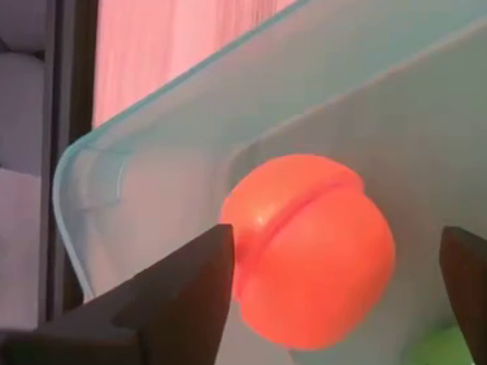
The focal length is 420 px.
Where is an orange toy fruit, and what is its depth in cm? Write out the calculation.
Pixel: (313, 238)
Endpoints: (294, 155), (327, 346)
Size in pixels = √((327 − 294)² + (346 − 155)²) = 194 px
Real size ≈ 5.1 cm
Depth = focal length × real size ÷ size in pixels = 420 × 5.1 ÷ 194 = 11.0 cm
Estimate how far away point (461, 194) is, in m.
0.13
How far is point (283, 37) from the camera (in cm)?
15.2
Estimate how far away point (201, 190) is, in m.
0.17
